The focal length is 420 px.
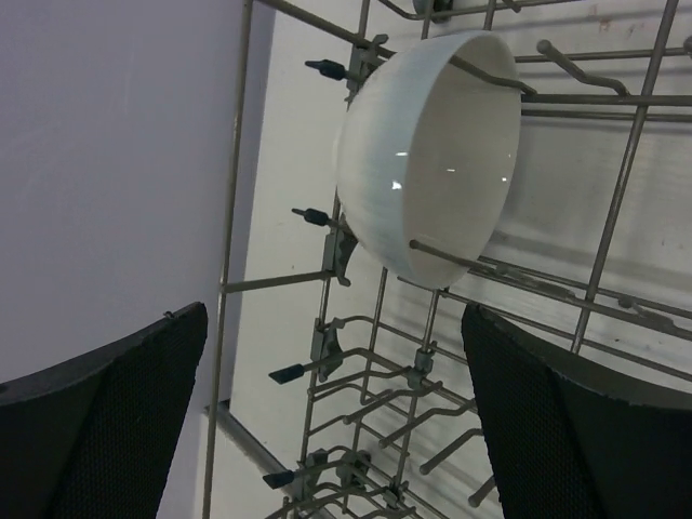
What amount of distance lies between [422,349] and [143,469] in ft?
0.768

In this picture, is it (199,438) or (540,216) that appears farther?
(199,438)

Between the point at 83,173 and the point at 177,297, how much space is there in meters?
0.175

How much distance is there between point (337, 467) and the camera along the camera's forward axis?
1.194ft

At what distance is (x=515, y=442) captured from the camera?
10.1 cm

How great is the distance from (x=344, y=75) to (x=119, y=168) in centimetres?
29.0

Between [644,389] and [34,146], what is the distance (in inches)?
17.84

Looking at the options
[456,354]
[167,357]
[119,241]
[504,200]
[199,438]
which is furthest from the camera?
[199,438]

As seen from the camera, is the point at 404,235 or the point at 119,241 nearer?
the point at 404,235

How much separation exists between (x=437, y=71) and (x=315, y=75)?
0.265m

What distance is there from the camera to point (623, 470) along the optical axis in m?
0.065

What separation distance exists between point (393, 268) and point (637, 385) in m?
0.130

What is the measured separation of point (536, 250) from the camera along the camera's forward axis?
0.264m

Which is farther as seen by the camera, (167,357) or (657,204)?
(657,204)

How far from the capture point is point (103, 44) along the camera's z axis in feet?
1.226

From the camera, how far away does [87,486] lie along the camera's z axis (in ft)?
0.265

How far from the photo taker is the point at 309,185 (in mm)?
412

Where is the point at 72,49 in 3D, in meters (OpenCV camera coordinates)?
(-0.242, -0.184, 0.359)

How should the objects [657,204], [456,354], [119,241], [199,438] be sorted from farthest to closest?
[199,438], [119,241], [456,354], [657,204]

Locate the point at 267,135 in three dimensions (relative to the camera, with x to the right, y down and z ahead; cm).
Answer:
(-9.3, -13.8, 45.6)

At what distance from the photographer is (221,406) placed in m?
0.560

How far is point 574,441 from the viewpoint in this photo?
0.077 meters

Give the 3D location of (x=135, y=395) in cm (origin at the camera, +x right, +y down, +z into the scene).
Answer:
(-5.0, 3.0, 9.6)
